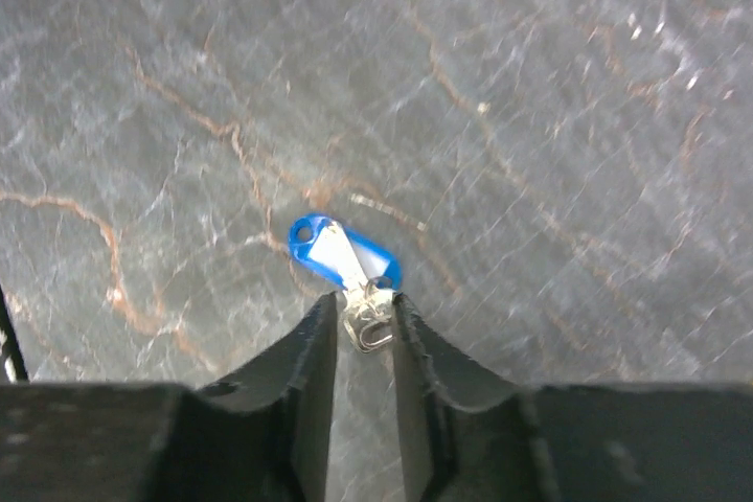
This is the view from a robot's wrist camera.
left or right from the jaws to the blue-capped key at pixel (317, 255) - Left.
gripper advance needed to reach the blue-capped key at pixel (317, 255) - 2.9 centimetres.
